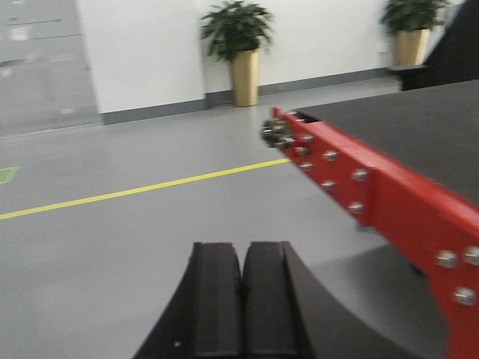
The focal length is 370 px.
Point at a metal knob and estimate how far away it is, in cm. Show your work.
Location: (446, 258)
Edges: (435, 259), (456, 259)
Span in the image = 456 - 435 = 21 px
Actual span ≈ 2.2 cm
Depth = focal length * actual span / span in the image = 370 * 2.2 / 21 = 38.8 cm
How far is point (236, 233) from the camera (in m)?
1.691
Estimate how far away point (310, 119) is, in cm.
78.4
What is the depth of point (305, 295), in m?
0.101
